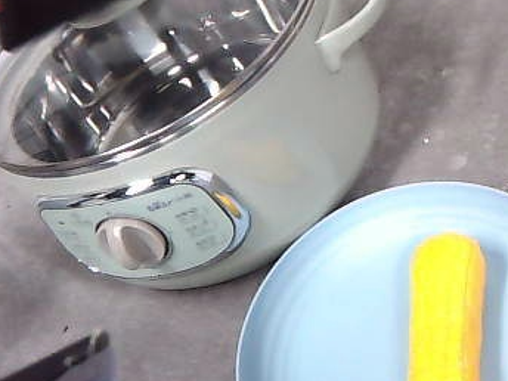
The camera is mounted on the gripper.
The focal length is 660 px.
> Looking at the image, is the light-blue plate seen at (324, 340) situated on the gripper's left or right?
left
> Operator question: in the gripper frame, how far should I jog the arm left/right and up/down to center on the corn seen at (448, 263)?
right 5.3cm, down 7.7cm
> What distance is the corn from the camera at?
about 35.4cm
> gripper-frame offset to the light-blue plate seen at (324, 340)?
left 1.5cm, down 13.6cm, forward 22.6cm
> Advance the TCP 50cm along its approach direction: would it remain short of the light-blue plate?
nope
